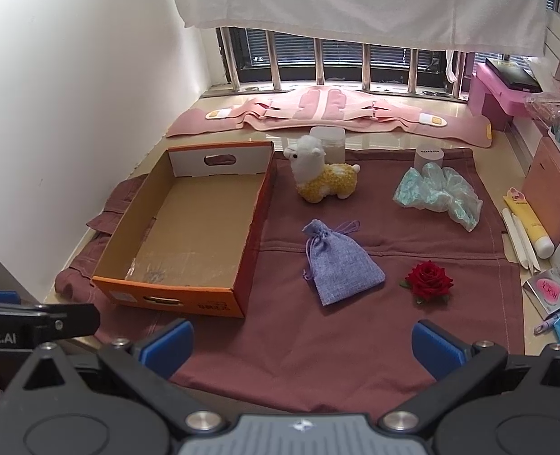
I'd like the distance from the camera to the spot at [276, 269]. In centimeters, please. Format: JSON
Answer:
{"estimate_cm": 49.3}
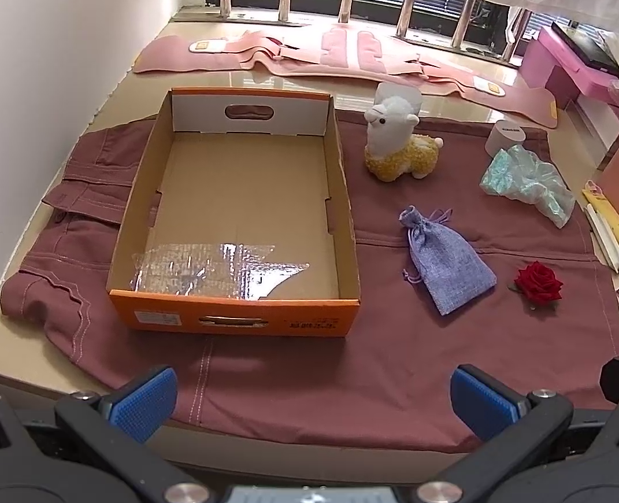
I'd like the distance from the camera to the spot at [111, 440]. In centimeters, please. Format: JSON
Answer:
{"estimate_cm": 7.2}
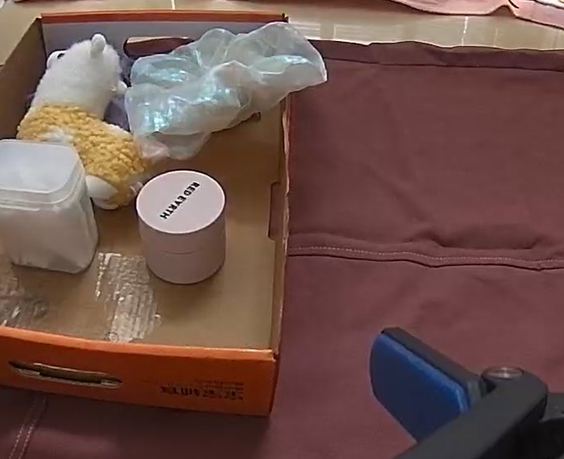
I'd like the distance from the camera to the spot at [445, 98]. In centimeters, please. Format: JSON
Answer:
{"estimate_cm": 54.8}
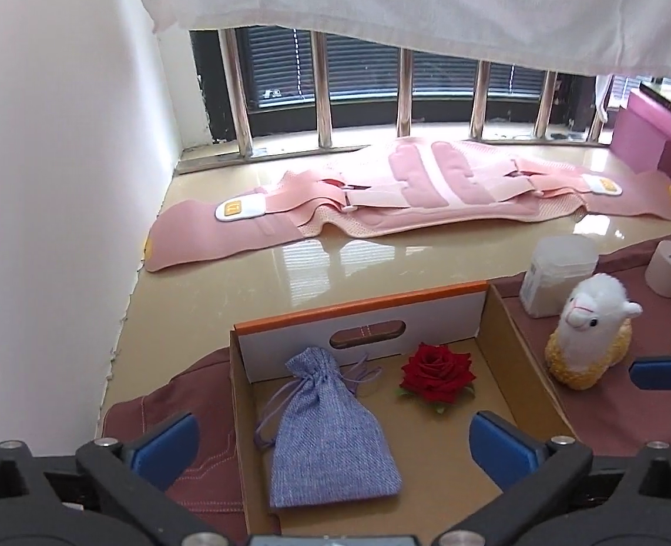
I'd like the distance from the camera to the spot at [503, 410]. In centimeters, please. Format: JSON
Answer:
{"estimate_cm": 34.8}
